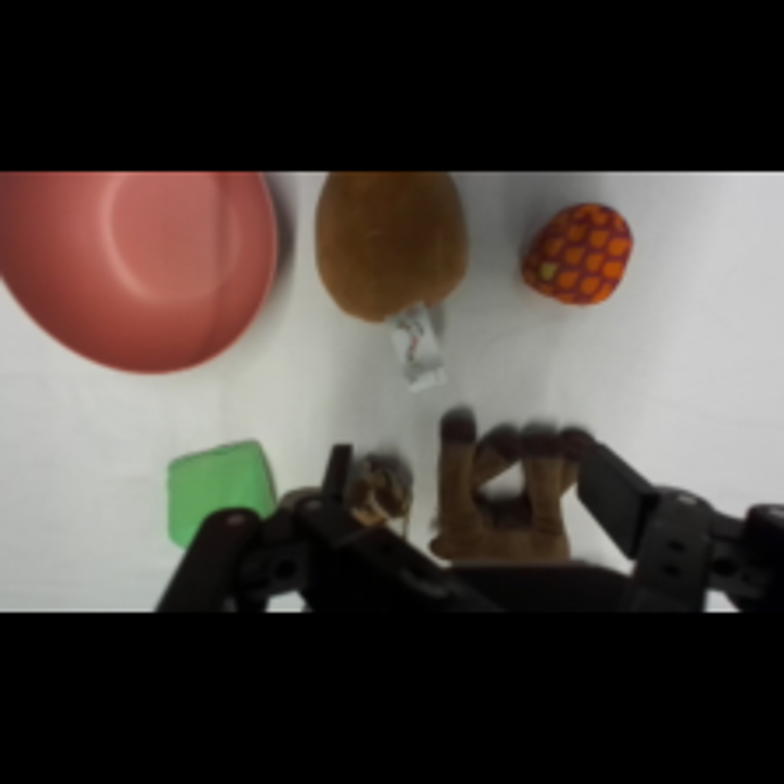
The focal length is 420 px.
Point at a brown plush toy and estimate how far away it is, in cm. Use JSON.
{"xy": [502, 544], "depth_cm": 34.2}
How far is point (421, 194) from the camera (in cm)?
23.6
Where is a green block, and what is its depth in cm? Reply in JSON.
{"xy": [218, 491], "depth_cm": 34.6}
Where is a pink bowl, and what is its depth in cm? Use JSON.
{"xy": [141, 264], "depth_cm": 31.2}
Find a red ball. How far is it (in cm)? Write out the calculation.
Location: (579, 253)
Opposite edges: (539, 232), (620, 273)
Size in pixels = sqrt((620 - 539)^2 + (273 - 232)^2) = 91 px
Physical size: about 5.7 cm
Depth = focal length * physical size / size in pixels = 420 * 5.7 / 91 = 26.3 cm
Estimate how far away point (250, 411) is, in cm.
35.3
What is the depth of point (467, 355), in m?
0.336
